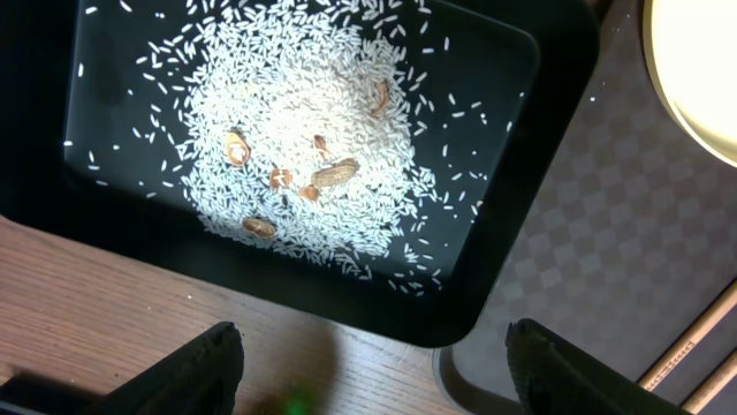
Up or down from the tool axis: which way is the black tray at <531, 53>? Up.
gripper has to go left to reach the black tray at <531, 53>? no
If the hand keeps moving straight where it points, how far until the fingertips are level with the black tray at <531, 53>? 14.6 cm.
